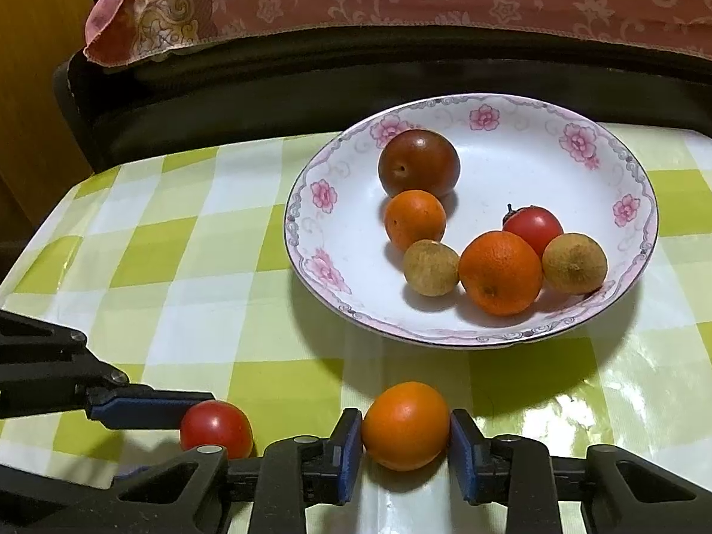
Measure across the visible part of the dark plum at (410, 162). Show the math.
True size ≈ 4.1 cm
Endpoints: (378, 160), (460, 167)
Apparent size = √((460 - 378)² + (167 - 160)²) = 82 px
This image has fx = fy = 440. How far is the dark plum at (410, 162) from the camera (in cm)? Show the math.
Distance from the camera = focal length × true size / apparent size = 440 × 4.1 / 82 = 22.0 cm
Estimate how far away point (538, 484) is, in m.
0.076
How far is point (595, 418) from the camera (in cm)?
16.1
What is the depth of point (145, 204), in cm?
28.2
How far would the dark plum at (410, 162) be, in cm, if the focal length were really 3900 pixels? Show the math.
Distance from the camera = focal length × true size / apparent size = 3900 × 4.1 / 82 = 195.0 cm
